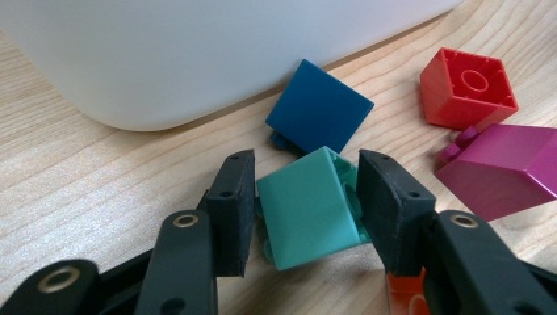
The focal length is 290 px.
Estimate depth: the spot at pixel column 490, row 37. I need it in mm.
185 millimetres.
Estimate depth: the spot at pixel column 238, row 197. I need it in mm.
69 millimetres.
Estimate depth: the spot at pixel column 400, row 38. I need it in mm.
170 millimetres.
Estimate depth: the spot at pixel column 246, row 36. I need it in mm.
89 millimetres.
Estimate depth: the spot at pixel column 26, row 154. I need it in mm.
107 millimetres.
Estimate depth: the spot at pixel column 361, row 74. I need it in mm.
152 millimetres.
